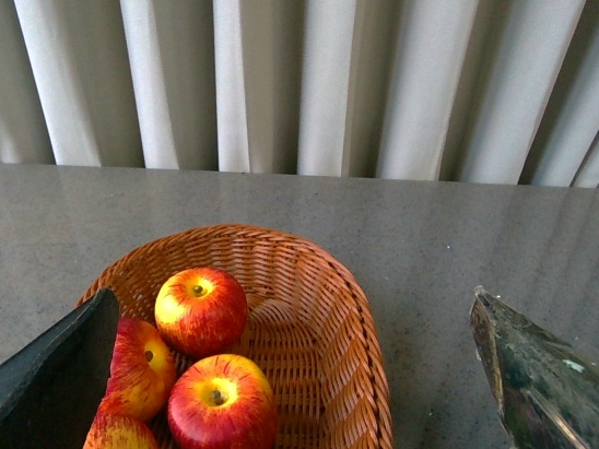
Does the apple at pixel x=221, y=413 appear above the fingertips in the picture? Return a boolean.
false

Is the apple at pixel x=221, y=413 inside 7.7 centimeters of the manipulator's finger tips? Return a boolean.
false

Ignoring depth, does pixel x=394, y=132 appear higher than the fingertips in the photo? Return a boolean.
true

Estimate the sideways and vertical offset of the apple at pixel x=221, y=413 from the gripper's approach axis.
2.6 centimeters to the left / 16.1 centimeters down

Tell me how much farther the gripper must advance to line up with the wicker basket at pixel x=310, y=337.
20.0 centimeters

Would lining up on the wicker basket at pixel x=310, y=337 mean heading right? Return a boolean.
true

